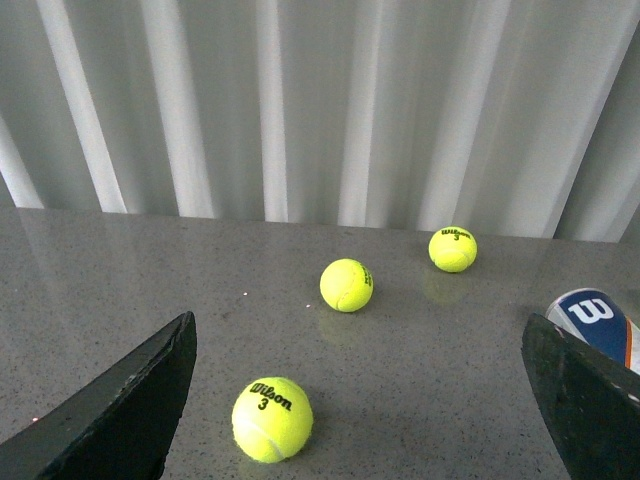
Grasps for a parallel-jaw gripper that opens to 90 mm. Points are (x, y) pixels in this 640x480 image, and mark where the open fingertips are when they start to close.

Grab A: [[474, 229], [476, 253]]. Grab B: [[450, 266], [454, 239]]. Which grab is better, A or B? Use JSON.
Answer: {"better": "B", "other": "finger_hits_object"}

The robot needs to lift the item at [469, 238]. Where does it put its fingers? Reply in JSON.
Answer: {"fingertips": [[427, 252], [479, 250]]}

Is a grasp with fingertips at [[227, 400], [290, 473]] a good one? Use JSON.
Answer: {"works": true}

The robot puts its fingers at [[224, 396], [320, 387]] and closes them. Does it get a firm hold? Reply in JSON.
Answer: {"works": false, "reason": "slips"}

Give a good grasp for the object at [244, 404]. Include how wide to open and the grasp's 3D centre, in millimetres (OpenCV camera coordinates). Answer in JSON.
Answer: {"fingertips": [[220, 425], [324, 421]], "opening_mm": 87, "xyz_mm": [-39, 150, 336]}

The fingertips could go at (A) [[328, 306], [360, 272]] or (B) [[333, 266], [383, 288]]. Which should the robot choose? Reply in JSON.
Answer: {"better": "A", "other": "slips"}

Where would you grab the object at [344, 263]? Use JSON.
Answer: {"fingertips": [[312, 281], [381, 291]]}

